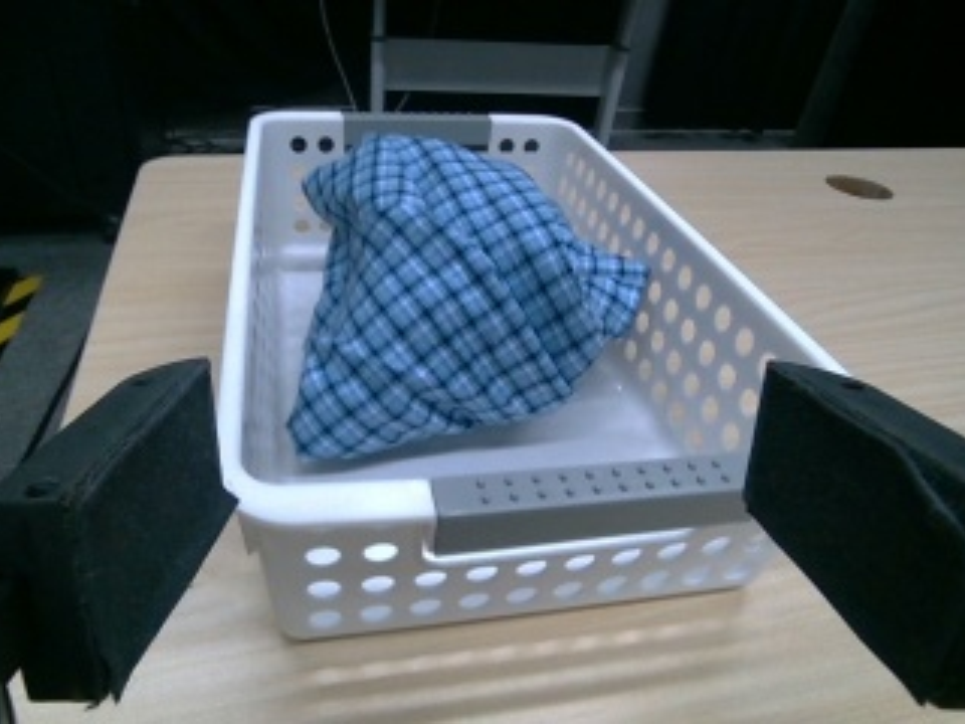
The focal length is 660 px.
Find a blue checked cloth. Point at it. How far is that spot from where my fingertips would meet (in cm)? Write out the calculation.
Where the fingertips would meet: pixel (480, 405), depth ≈ 11.4 cm
Blue checked cloth: pixel (471, 309), depth ≈ 21.4 cm
Forward = object depth − fingertip depth = 21.4 − 11.4 = 10.0 cm
Right of the fingertips ≈ 0.6 cm
Down from the fingertips ≈ -2.5 cm
Distance = √(forward² + right² + down²) = √(10.0² + 0.6² + (-2.5)²) = 10.3 cm
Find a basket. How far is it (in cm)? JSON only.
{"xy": [568, 508], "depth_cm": 14.1}
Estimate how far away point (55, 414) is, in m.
1.143
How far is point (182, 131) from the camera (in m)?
2.206
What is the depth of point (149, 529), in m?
0.074
